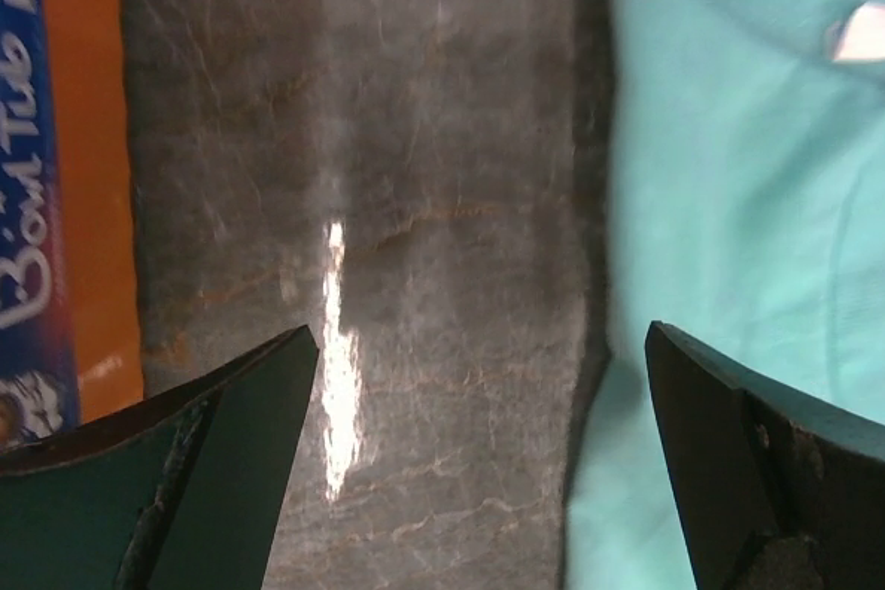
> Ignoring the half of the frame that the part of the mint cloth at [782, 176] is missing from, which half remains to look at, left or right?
right
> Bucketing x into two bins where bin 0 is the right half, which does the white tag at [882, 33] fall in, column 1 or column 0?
column 0
